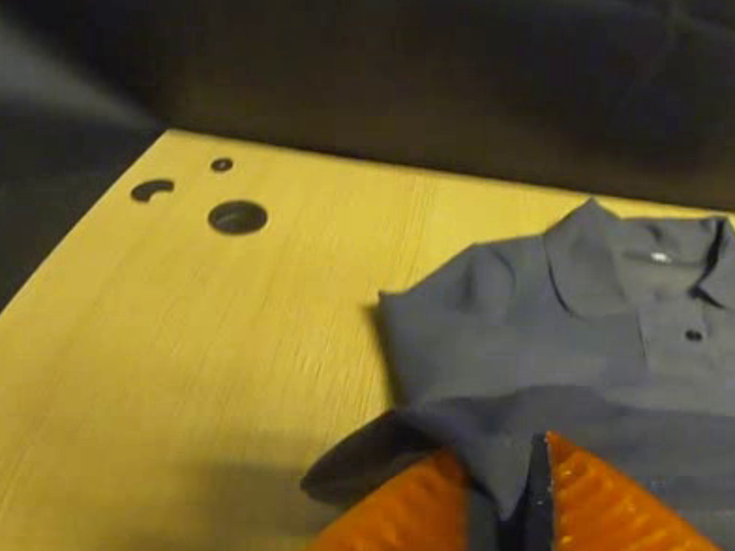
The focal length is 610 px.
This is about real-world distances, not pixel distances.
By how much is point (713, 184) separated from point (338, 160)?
40.0 centimetres

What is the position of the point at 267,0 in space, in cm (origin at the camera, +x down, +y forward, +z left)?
(-25.3, 45.3, 9.6)

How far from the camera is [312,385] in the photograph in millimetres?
396

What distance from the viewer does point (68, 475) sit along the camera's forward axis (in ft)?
1.05

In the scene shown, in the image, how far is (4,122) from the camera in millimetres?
550

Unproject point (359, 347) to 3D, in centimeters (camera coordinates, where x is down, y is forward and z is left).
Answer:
(5.8, 42.5, 0.7)

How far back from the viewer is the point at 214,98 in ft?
1.86

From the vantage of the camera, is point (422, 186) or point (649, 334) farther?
point (422, 186)

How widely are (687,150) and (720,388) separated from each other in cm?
28.1

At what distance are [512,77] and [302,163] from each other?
0.24m

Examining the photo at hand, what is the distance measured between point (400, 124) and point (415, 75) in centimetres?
6.7

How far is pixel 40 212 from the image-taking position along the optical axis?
623 mm

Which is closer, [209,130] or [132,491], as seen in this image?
[132,491]

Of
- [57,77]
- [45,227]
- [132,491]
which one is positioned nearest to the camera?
[132,491]

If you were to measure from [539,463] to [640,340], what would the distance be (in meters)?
0.35

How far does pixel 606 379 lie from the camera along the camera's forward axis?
0.39 metres

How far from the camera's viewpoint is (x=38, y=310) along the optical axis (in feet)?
1.38

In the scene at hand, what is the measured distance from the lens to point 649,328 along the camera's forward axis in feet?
1.44

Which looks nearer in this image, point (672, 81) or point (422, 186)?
point (672, 81)

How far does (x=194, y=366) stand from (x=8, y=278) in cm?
37.9

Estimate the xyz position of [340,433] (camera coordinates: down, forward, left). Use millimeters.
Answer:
(113, 367, 21)

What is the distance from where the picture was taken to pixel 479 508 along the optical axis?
0.11m

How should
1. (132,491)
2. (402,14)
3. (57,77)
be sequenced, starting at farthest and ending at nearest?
1. (57,77)
2. (402,14)
3. (132,491)
